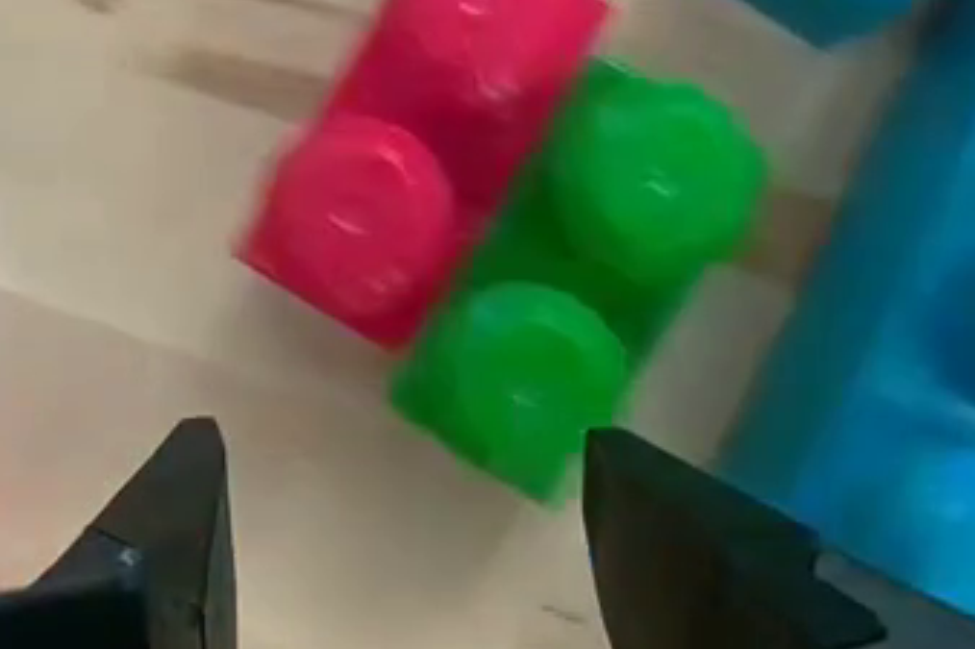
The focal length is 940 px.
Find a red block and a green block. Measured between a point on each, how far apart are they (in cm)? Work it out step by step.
Red block: at (396, 171), depth ≈ 12.7 cm
Green block: at (641, 188), depth ≈ 12.0 cm
Offset across the image ≈ 3.2 cm
Depth offset = 12.7 - 12.0 = 0.7 cm
Straight-line distance = √(offset across the image² + depth offset²) = √(3.2² + 0.7²) = 3.3 cm
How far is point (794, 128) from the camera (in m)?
0.158
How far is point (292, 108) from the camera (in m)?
0.163
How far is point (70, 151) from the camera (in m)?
0.166
